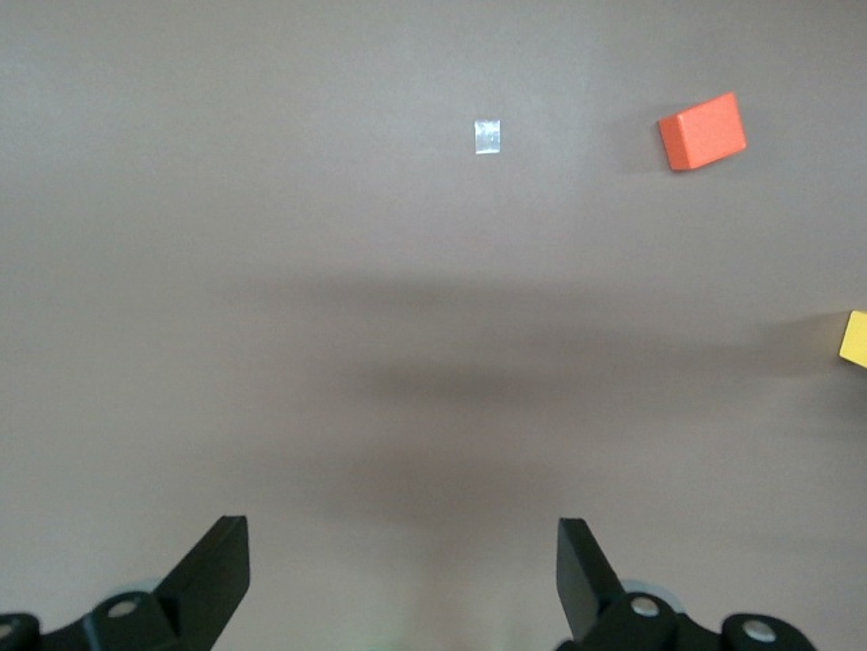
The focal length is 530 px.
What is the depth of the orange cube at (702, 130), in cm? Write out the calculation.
Real size: about 5.0 cm
Edge pixels: (693, 106), (714, 160)
Size in pixels = sqrt((714 - 693)^2 + (160 - 106)^2) = 58 px
Depth = focal length * real size / size in pixels = 530 * 5.0 / 58 = 45.7 cm
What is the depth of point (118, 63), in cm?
50.8
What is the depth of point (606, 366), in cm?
56.2
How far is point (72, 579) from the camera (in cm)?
67.8
